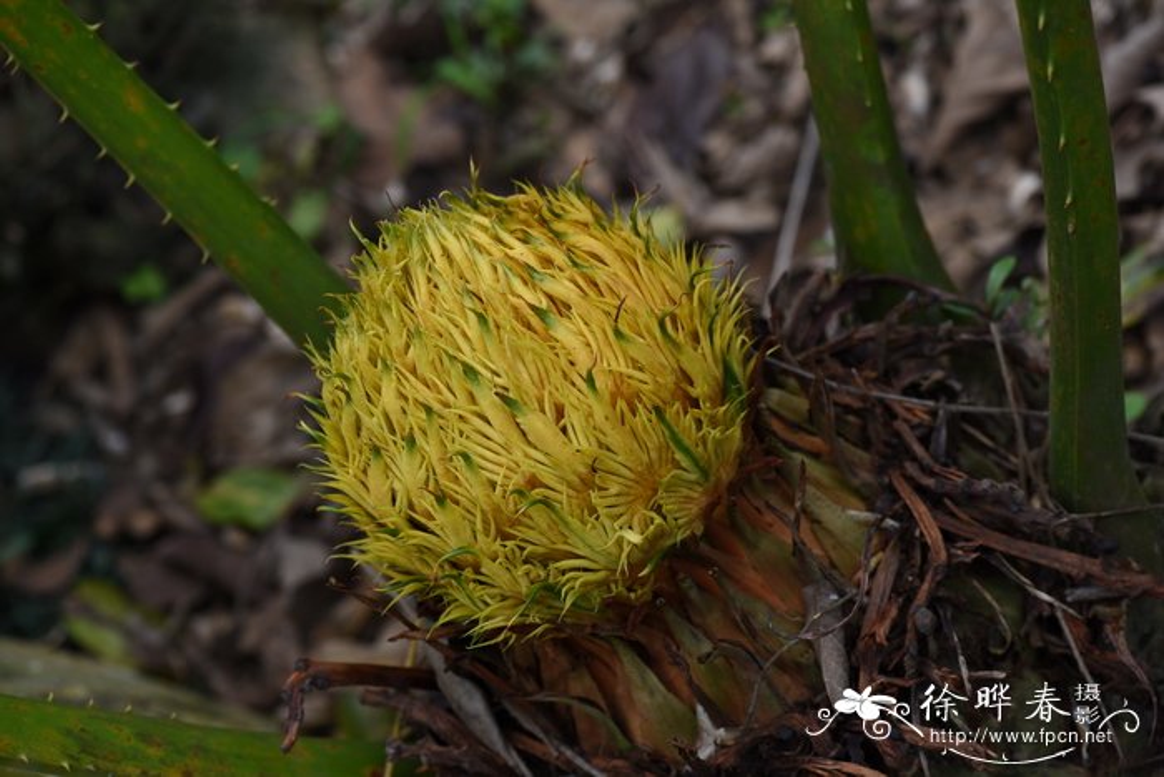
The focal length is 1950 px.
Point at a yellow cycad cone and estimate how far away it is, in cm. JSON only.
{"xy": [531, 408], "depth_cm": 69.5}
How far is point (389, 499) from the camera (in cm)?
71.4
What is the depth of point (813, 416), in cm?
78.5
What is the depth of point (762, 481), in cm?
75.6
